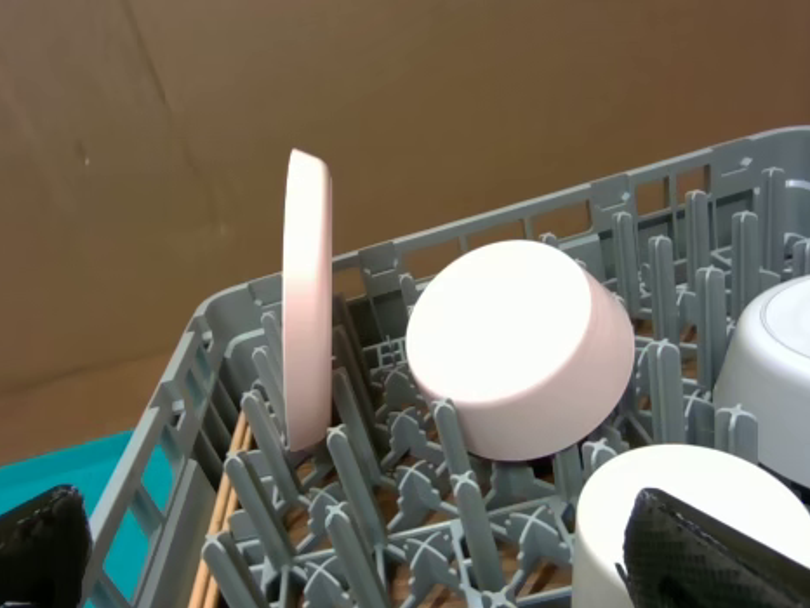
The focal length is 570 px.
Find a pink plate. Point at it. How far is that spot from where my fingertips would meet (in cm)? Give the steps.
Where the fingertips would meet: at (353, 517), depth: about 9.5 cm
Pink plate: at (308, 226), depth: about 27.1 cm
Forward = object depth - fingertip depth = 27.1 - 9.5 = 17.6 cm
Right of the fingertips: about -2.2 cm
Down from the fingertips: about -7.5 cm
Straight-line distance = sqrt(forward^2 + right^2 + down^2) = sqrt(17.6^2 + (-2.2)^2 + (-7.5)^2) = 19.3 cm
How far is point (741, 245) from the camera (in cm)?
34.4
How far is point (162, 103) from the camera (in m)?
0.540
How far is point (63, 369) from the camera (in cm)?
67.3
